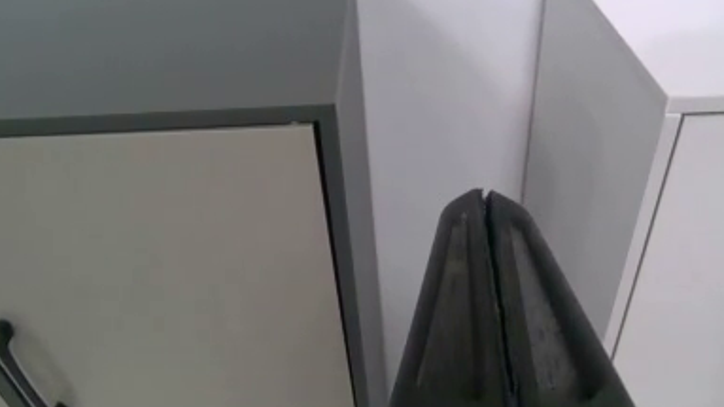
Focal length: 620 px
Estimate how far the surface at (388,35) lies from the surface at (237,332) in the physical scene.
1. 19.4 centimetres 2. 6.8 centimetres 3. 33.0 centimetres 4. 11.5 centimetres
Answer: 3
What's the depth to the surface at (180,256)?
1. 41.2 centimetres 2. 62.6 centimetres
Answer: 1
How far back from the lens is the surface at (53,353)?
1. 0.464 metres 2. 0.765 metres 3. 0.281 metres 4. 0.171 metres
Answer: 1
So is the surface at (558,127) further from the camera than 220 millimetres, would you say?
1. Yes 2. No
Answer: 1
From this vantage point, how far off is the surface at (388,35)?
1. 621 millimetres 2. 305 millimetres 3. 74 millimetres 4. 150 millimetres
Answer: 1
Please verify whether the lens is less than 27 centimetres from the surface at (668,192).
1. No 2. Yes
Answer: 1
